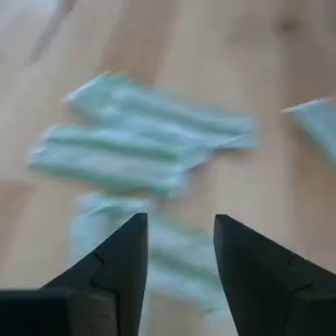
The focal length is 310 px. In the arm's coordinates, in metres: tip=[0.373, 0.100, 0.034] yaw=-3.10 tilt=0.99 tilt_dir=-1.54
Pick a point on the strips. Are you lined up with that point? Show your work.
Strips: at (134, 143)
Where the gripper would land, going straight down: (174, 267)
Offset right in the image ≈ -0.021 m
Offset up in the image ≈ 0.070 m
Image right, in the arm's axes = (cos(yaw), sin(yaw)) = (cos(-3.10), sin(-3.10)) = (-0.999, -0.042)
Image up, in the arm's axes = (-sin(yaw), cos(yaw)) = (0.042, -0.999)
Move = offset right × image right + offset up × image up = -0.021 × (-0.999, -0.042) + 0.070 × (0.042, -0.999) = (0.024, -0.069) m
Goal = tip + move = (0.373, 0.100) + (0.024, -0.069) = (0.397, 0.031) m
Distance to move = √(0.024² + (-0.069)²) = 0.073 m
Lined up (within 0.02 m)? 0.073 ≥ 0.02, so no
